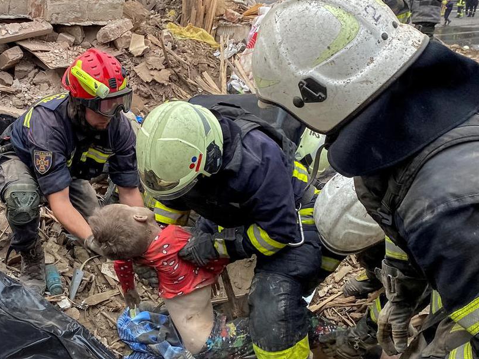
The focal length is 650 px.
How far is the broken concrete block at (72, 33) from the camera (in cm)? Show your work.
Edge pixels: (59, 26), (82, 42)
Actual span ≈ 30.6 cm
Apparent span = √((82 − 59)² + (42 − 26)²) = 28 px
Distance = focal length × actual span ÷ apparent span = 650 × 30.6 ÷ 28 = 710.4 cm
